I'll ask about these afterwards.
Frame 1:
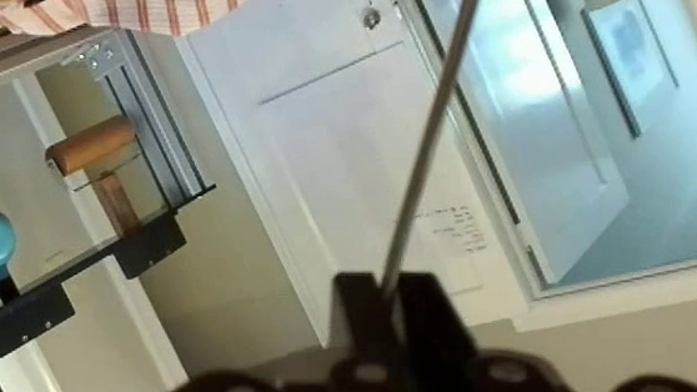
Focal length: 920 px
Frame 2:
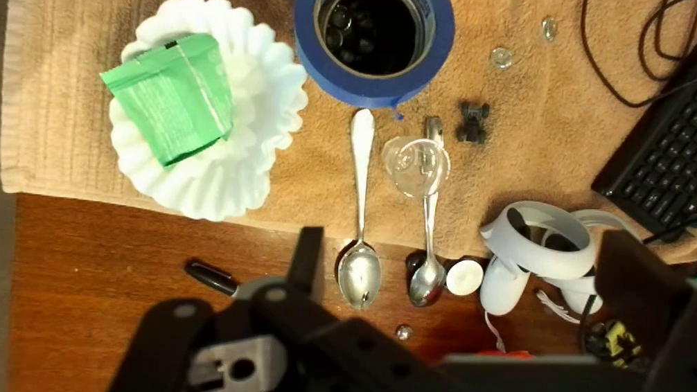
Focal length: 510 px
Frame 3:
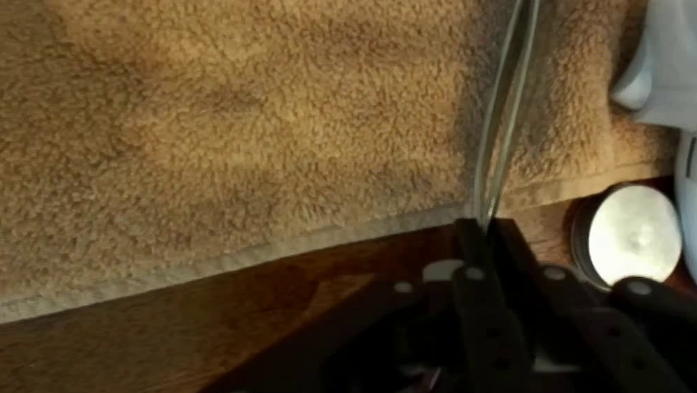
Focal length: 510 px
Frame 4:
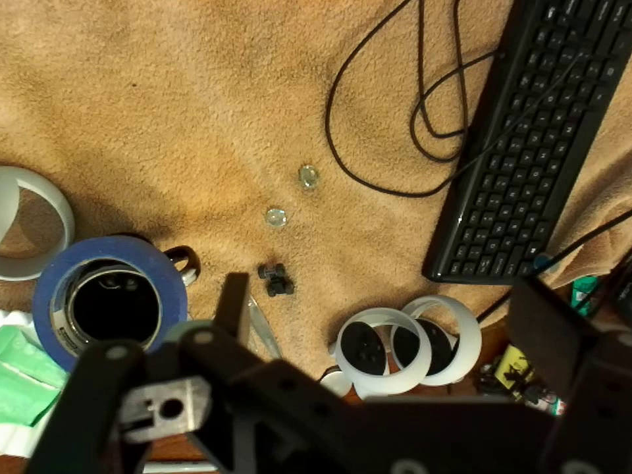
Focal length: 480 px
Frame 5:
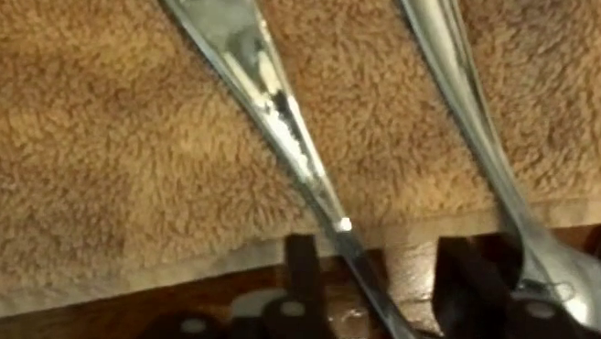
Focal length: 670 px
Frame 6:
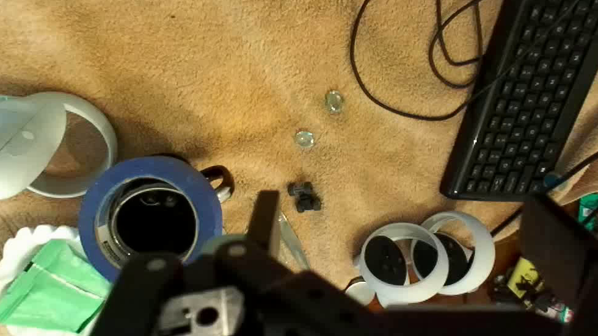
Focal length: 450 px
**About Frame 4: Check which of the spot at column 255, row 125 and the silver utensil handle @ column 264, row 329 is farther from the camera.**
the silver utensil handle @ column 264, row 329

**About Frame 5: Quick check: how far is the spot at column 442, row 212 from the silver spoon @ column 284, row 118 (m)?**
0.05 m

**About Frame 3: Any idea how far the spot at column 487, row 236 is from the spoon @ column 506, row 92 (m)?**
0.06 m

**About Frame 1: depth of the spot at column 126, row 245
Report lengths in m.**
1.07 m

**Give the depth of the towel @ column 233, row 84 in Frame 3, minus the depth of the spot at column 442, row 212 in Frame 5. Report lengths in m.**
-0.03 m

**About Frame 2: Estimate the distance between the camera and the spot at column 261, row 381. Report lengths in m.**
0.12 m

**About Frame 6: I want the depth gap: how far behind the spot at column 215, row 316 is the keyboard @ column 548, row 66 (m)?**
0.34 m

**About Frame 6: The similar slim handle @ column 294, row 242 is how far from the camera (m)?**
0.50 m

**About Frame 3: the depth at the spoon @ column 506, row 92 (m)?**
0.18 m

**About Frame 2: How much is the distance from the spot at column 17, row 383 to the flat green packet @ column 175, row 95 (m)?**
0.32 m

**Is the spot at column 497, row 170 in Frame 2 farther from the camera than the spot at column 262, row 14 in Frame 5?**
yes

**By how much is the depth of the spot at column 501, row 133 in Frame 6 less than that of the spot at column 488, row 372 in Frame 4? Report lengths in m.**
0.15 m

